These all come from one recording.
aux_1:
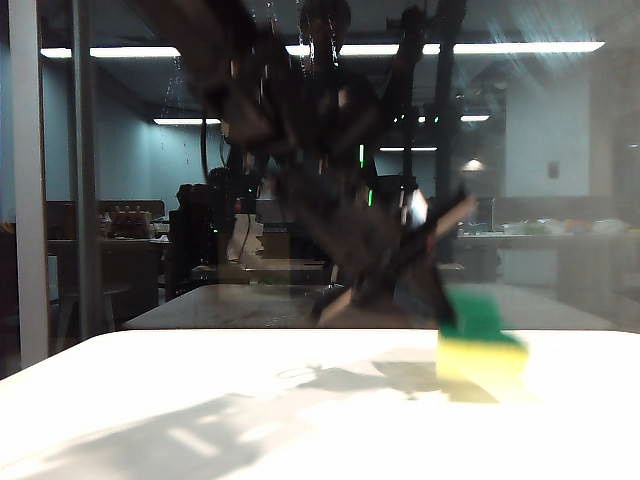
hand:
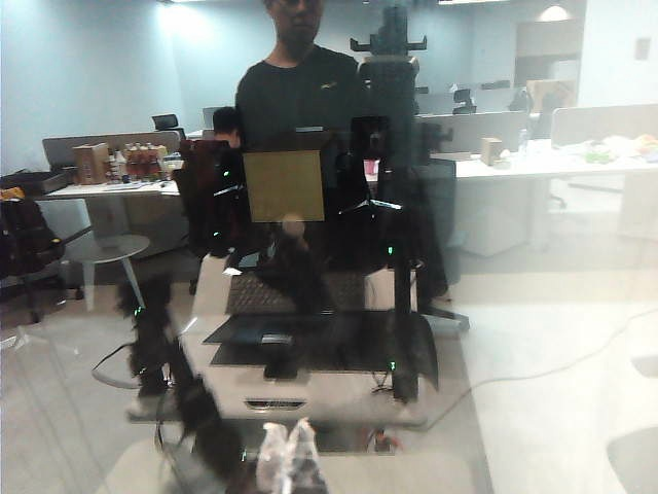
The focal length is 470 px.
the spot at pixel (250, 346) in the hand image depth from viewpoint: 1.3 metres
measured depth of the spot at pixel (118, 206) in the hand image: 3.7 metres
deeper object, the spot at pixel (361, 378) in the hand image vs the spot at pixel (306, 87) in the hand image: The spot at pixel (306, 87) in the hand image
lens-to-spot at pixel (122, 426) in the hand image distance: 1.1 metres
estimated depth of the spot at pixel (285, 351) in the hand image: 1.2 metres
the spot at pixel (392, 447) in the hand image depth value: 1.0 metres
